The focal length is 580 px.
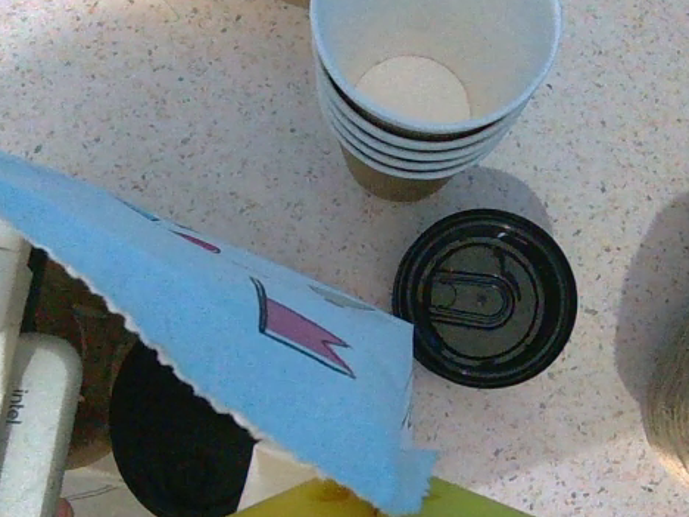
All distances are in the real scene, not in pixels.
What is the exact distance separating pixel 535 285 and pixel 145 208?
222mm

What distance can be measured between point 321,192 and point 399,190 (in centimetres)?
5.8

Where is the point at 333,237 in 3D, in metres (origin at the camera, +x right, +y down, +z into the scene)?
(-0.006, -0.012, 0.333)

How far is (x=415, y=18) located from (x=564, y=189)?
142 mm

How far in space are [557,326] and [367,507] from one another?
0.756ft

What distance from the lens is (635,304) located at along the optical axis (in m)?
0.325

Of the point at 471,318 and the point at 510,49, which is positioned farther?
the point at 471,318

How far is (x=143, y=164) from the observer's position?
341 mm

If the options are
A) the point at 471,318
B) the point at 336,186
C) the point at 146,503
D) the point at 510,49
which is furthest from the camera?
the point at 336,186

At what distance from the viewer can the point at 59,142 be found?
343 mm

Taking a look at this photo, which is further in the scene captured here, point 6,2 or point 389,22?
point 6,2

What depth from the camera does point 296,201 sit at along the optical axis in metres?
0.337

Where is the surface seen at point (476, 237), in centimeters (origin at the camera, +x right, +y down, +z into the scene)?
(6.9, -1.1, 29.9)

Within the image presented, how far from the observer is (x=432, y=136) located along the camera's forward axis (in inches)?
8.04

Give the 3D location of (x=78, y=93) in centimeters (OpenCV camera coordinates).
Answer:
(-15.7, -9.8, 34.9)

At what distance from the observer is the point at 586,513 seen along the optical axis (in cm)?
30.3

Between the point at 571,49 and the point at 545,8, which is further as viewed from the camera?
the point at 571,49

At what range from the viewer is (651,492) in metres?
0.305

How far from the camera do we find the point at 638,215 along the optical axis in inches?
13.20

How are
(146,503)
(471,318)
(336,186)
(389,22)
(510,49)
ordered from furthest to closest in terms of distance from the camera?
(336,186) → (471,318) → (389,22) → (510,49) → (146,503)

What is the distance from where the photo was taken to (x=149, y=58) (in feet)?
1.160

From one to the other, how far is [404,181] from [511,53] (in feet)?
0.240

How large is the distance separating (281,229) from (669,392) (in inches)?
8.49
